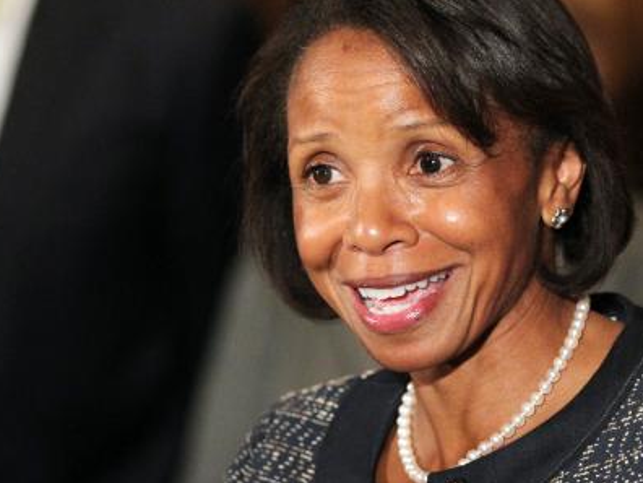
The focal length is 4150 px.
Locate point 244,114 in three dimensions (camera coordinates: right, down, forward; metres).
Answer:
(-0.08, -0.13, 4.31)

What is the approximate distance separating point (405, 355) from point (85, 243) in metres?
3.40

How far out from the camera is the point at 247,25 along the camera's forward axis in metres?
7.68

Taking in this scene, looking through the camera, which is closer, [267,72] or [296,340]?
[267,72]

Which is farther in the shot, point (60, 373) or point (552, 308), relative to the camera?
point (60, 373)

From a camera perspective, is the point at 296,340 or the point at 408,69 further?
the point at 296,340

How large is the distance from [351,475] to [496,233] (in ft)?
1.35

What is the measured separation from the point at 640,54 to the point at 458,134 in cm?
517

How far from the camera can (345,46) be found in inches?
150

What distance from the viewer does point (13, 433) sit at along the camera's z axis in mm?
7264

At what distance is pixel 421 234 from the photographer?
3.81m

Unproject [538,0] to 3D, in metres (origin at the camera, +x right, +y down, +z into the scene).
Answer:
(0.20, -0.22, 3.78)

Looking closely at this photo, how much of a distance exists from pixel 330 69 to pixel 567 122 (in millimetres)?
246

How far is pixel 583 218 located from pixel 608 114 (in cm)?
20

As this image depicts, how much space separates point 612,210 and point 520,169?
29 centimetres

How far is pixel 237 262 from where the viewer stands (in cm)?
743

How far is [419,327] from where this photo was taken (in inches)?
153

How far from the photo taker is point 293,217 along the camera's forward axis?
4345 mm

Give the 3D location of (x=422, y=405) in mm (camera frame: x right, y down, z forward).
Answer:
(103, 167, 4218)

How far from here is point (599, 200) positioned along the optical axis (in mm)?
4109

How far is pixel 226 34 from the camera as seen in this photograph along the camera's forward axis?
7.57m
